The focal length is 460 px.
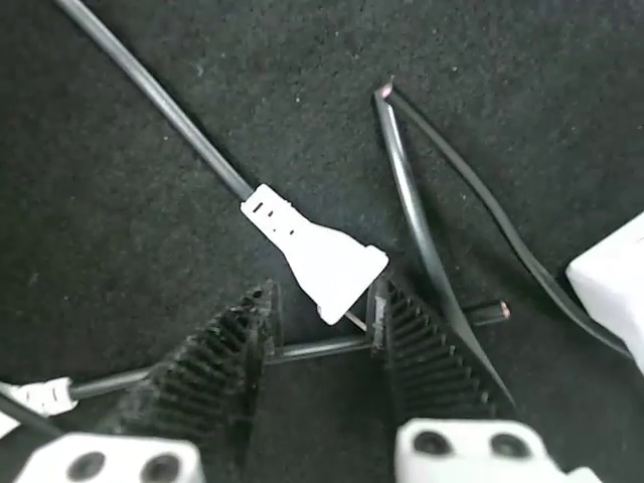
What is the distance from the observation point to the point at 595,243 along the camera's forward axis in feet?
0.427

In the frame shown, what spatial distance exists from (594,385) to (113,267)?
148 mm

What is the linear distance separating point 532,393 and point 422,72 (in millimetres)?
102

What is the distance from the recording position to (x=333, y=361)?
0.450ft

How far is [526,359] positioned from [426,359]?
0.059m

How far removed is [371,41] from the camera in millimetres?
115

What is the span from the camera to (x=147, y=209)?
12.4 cm

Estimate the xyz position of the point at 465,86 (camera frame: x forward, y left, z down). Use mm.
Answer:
(118, -38, -38)

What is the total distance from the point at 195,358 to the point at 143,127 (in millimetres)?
61

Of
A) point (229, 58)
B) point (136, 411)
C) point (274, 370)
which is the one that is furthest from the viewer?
point (274, 370)

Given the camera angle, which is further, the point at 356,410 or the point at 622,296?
the point at 356,410

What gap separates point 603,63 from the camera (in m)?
0.118

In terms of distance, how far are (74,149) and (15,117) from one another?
16 mm

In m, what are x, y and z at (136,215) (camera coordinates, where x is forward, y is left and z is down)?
(0.124, 0.049, -0.005)

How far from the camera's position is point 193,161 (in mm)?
121

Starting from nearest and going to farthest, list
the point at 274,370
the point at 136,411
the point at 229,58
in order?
the point at 136,411 < the point at 229,58 < the point at 274,370

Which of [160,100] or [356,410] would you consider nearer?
[160,100]

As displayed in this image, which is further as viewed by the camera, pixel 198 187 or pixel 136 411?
pixel 198 187

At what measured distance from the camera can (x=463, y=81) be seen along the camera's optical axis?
0.386 ft

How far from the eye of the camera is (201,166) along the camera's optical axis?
0.398 feet

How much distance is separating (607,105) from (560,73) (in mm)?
16

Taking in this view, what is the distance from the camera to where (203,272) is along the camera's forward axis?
12.9 cm

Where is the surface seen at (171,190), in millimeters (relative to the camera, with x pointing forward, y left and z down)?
(123, 39, -12)
